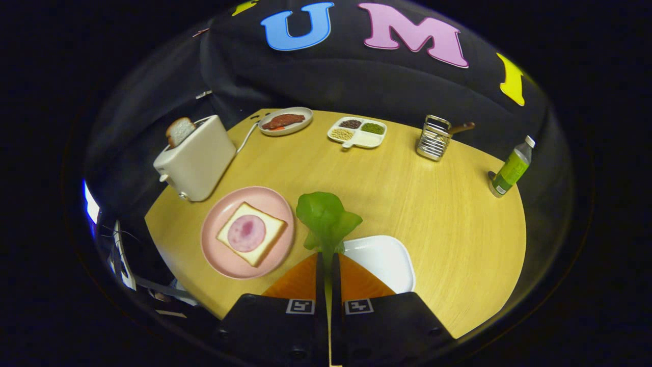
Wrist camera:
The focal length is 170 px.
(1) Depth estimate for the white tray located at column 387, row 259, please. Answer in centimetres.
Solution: 22.9 cm
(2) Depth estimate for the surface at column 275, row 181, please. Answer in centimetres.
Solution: 36.4 cm
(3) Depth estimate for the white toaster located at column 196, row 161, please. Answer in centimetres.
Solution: 28.0 cm
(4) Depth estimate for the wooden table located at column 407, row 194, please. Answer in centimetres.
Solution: 31.3 cm
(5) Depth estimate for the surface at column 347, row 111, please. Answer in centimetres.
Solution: 59.4 cm
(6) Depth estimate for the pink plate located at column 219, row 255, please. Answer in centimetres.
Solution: 23.5 cm
